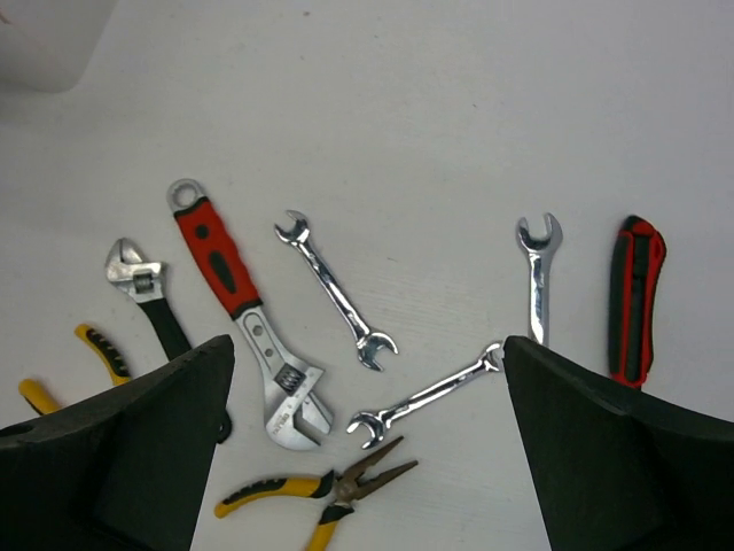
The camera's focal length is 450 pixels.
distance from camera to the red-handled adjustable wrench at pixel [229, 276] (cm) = 36.9
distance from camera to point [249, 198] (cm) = 39.6
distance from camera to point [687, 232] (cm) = 39.2
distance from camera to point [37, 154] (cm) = 40.2
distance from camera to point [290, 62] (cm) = 41.9
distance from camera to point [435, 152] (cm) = 40.4
